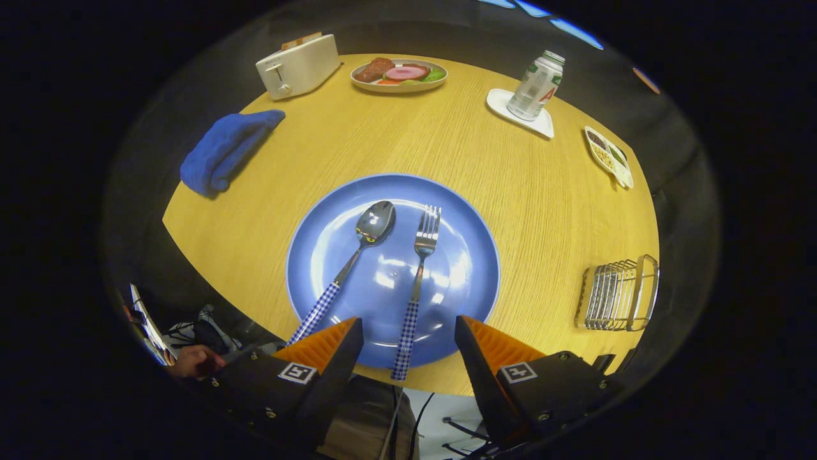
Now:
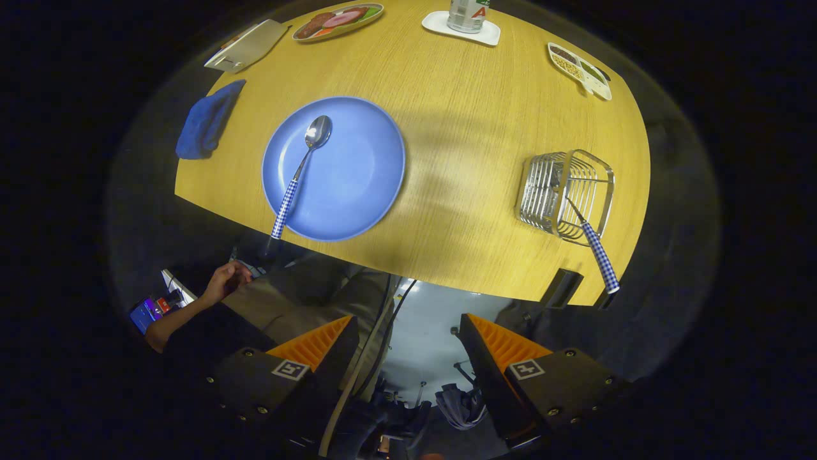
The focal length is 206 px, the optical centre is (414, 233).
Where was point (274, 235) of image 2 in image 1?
moved
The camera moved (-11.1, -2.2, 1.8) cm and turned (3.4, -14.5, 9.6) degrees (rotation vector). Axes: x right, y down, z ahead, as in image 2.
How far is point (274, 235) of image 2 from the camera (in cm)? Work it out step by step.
Match in image 1: it moved, so can't triangulate
Depth ≈ 21.1 cm
